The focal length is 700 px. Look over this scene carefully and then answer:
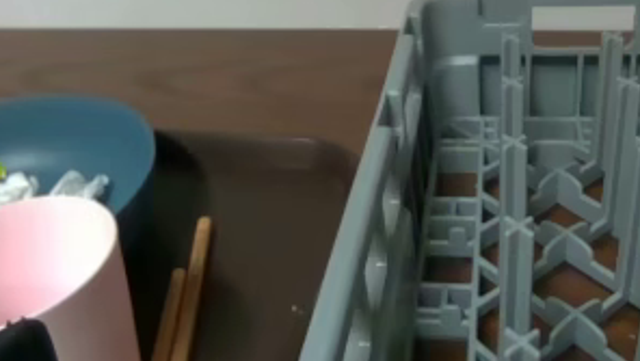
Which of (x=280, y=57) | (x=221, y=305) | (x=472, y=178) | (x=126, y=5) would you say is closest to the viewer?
(x=221, y=305)

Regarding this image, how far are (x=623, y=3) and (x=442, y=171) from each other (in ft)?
0.48

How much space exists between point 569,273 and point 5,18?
24.03 inches

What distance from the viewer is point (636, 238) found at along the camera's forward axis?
0.29 m

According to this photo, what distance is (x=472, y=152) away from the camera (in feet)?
1.35

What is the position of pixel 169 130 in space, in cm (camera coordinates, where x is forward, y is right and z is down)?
(47.8, -9.8, -3.4)

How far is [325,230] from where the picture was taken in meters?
0.39

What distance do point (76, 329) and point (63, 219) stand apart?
55mm

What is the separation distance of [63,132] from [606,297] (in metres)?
0.33

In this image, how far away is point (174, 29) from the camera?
666mm

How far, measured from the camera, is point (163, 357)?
324 mm

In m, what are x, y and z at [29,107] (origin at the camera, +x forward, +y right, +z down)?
(0.451, -0.179, -0.047)

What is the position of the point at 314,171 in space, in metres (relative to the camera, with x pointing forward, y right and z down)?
(0.438, -0.002, -0.006)

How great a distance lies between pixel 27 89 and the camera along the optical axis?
591 mm

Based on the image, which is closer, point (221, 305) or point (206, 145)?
point (221, 305)

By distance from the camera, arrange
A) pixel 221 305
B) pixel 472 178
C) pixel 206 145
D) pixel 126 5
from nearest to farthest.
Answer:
pixel 221 305 → pixel 472 178 → pixel 206 145 → pixel 126 5

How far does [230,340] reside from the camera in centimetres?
33.4

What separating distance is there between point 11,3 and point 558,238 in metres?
0.59

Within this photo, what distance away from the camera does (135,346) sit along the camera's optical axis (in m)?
0.30

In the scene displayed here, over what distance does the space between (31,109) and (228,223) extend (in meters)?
0.15

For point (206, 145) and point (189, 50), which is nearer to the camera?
point (206, 145)

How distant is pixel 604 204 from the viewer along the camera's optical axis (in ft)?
1.15
